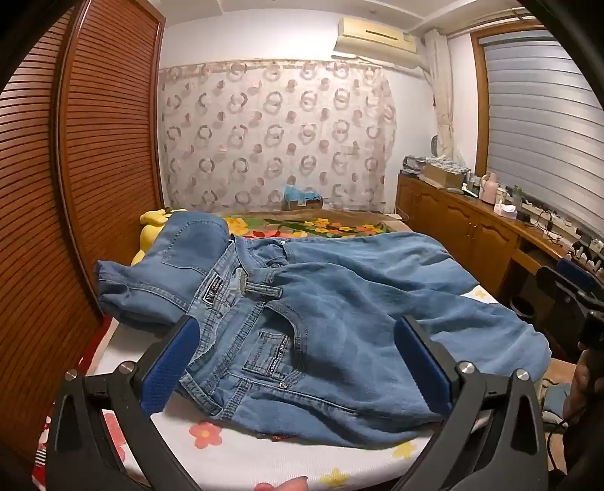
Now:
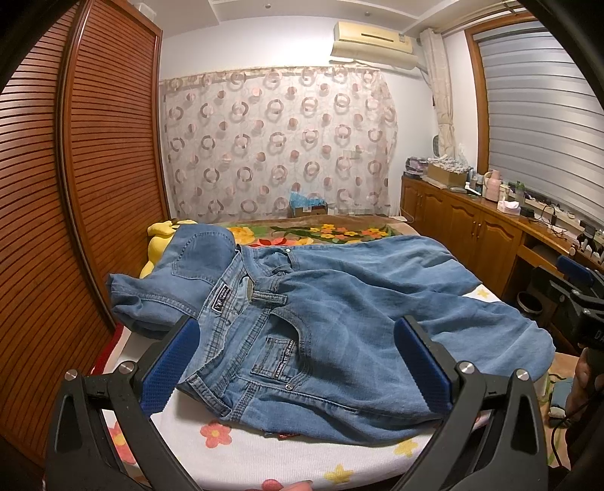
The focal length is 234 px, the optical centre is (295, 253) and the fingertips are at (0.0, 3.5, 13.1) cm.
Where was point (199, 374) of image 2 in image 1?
[189, 370]
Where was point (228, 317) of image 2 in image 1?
[220, 309]
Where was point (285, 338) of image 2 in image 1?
[279, 333]
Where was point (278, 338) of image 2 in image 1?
[271, 333]
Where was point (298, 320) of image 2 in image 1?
[294, 315]
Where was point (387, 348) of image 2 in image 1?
[386, 346]
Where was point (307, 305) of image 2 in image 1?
[303, 299]
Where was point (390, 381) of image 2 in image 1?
[389, 381]
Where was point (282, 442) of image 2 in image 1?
[275, 444]
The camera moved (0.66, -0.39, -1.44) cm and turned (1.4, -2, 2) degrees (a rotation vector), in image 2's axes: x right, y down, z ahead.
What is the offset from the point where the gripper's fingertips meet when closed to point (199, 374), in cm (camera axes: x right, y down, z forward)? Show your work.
In image 1: (189, 370)
Lens distortion: too large to triangulate
Estimated depth ≈ 21.7 cm
Right of the camera ≈ -10.6 cm
Down from the camera ≈ 13.3 cm
From the fingertips = (right, down, depth) - fingertips = (-10.6, 13.3, 21.7) - (0.0, 3.5, 13.1) = (-10.6, 9.8, 8.6) cm
If I closed now, would that point be between the fingertips? no
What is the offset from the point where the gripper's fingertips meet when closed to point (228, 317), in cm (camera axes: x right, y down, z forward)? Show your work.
In image 1: (220, 309)
Lens distortion: small
Corrected for the turn = (220, 309) rotated by (-1.4, 2, -2) degrees = (231, 317)
Shift in x = 231 - 228 = 3 px, too small to triangulate
Estimated depth ≈ 31.3 cm
Right of the camera ≈ -9.5 cm
Down from the camera ≈ 9.0 cm
From the fingertips = (right, down, depth) - fingertips = (-9.5, 9.0, 31.3) - (0.0, 3.5, 13.1) = (-9.5, 5.5, 18.2) cm
If I closed now, would that point be between the fingertips? no
